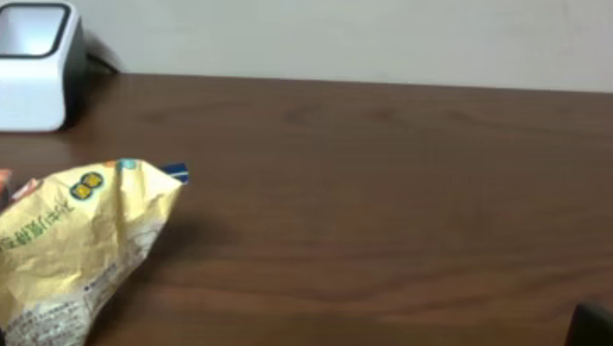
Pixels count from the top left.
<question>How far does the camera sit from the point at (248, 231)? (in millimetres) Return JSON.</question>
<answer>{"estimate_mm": 380}</answer>
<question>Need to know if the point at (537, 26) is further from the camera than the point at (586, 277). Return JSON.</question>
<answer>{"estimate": true}</answer>
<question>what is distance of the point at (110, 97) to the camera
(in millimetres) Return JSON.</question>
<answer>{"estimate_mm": 546}</answer>
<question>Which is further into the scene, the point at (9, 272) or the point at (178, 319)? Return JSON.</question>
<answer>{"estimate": "point at (178, 319)"}</answer>
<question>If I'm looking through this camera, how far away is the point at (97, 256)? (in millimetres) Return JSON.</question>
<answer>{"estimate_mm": 274}</answer>
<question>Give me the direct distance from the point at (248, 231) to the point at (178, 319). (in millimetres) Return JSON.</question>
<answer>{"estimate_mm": 88}</answer>
